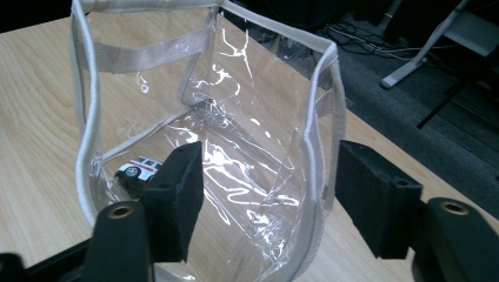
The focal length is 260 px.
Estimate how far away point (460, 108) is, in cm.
145.1
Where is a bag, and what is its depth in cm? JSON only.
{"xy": [183, 84], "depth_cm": 34.4}
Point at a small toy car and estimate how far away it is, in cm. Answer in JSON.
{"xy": [135, 173], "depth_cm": 26.9}
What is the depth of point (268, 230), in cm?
29.9
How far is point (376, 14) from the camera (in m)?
1.774
